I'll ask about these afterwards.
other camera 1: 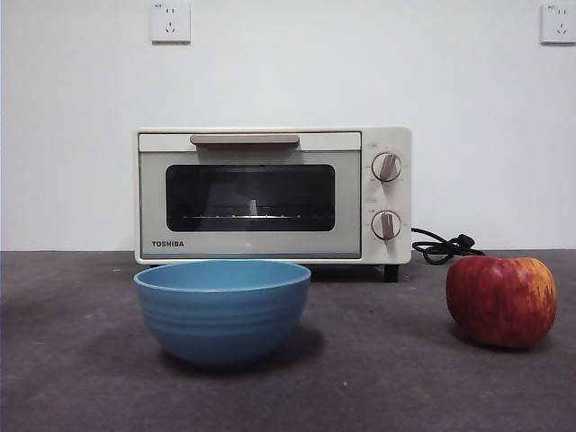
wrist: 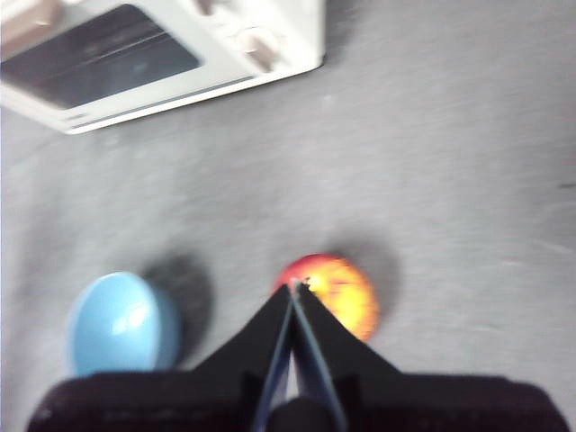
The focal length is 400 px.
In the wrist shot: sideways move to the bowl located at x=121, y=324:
18 centimetres left
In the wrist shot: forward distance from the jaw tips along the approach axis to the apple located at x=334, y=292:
12 centimetres
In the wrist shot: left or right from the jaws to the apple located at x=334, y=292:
right
